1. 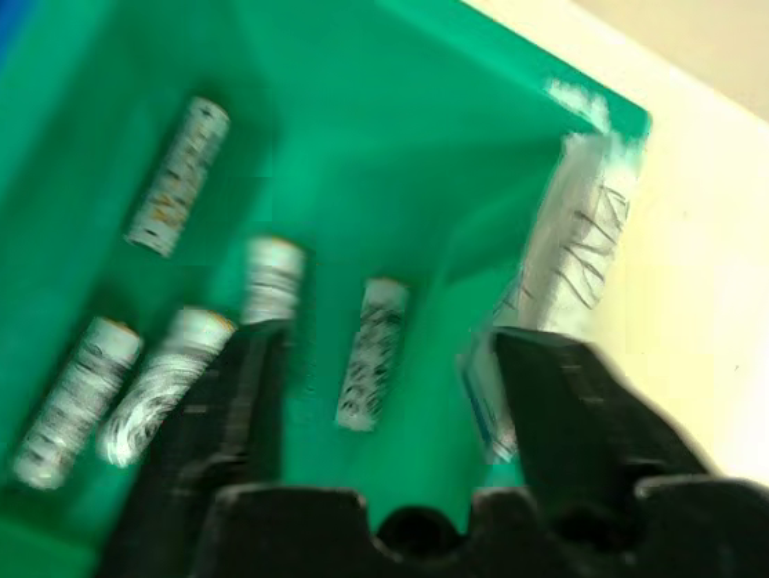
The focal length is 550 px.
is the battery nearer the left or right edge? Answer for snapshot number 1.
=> left
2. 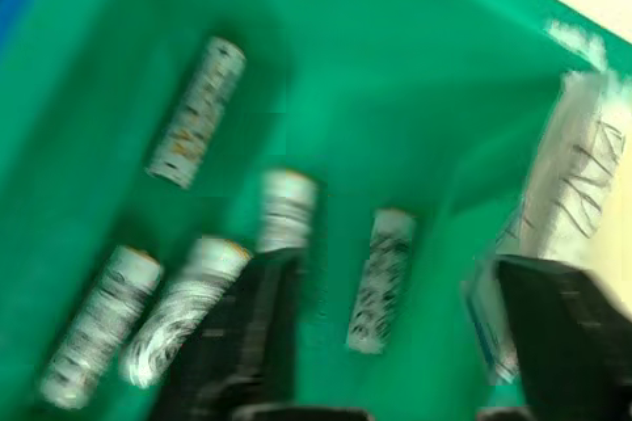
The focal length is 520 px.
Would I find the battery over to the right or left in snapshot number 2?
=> left
